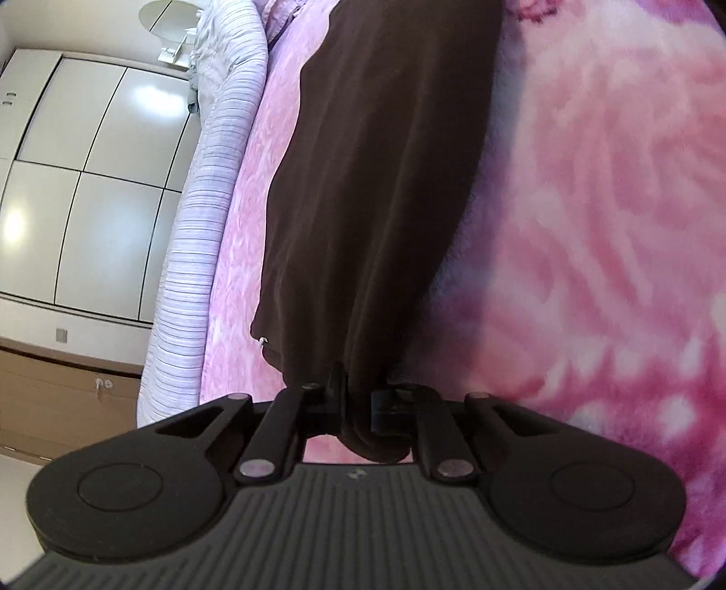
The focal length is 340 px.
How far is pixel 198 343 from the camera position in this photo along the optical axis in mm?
692

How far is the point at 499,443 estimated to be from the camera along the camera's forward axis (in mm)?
69

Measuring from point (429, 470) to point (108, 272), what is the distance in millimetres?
2213

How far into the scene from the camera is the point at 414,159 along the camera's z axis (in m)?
0.129

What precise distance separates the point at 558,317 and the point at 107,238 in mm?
2249

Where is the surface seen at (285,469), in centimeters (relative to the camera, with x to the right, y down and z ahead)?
(-1.5, 3.7, 6.3)

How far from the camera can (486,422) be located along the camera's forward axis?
0.078 metres

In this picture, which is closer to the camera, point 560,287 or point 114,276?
point 560,287

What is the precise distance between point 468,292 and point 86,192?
2.324 m

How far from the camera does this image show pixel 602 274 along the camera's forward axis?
8.0 cm

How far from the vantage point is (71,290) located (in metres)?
1.494

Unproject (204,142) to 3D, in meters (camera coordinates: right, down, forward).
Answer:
(-0.377, -0.376, 0.712)

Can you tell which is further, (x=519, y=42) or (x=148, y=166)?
(x=148, y=166)

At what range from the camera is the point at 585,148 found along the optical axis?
0.086 meters

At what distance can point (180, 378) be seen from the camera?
674mm

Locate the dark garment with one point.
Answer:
[381, 181]

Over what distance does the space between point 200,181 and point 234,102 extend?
0.718ft

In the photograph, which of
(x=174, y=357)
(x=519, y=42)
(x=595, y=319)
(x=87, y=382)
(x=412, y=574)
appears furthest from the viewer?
(x=87, y=382)
